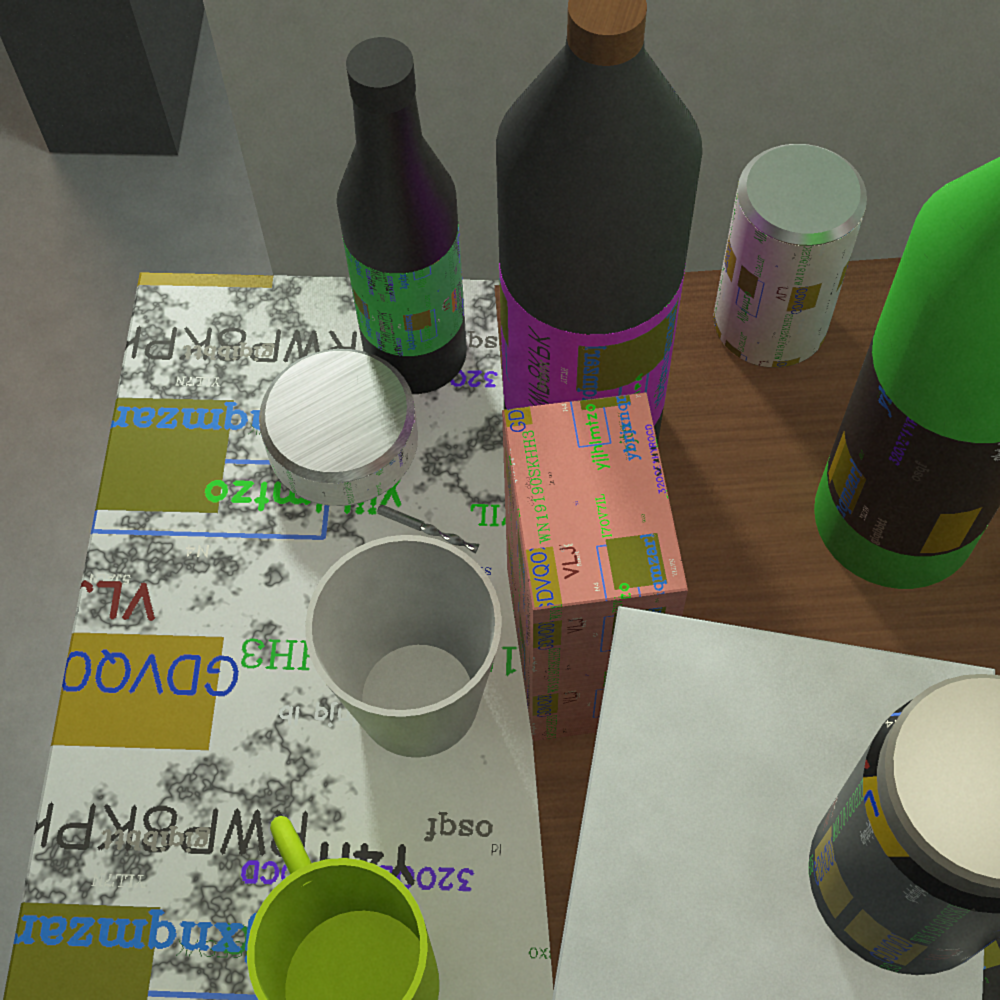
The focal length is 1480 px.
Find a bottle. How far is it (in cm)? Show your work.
Position in the image: (400, 225)
Edges: (340, 225), (456, 205)
Size in the image = sqrt((456 - 340)^2 + (225 - 205)^2) = 118 px
True size ≈ 5.8 cm
Depth = focal length * true size / size in the image = 1480 * 5.8 / 118 = 72.7 cm
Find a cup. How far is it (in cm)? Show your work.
Position in the image: (406, 640)
Edges: (368, 734), (431, 538)
Size in the image = sqrt((431 - 368)^2 + (734 - 538)^2) = 206 px
True size ≈ 9.7 cm
Depth = focal length * true size / size in the image = 1480 * 9.7 / 206 = 69.7 cm
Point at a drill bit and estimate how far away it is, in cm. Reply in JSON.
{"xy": [424, 527], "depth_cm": 80.3}
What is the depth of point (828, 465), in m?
0.772
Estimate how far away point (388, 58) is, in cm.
65.8
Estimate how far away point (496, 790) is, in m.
0.739
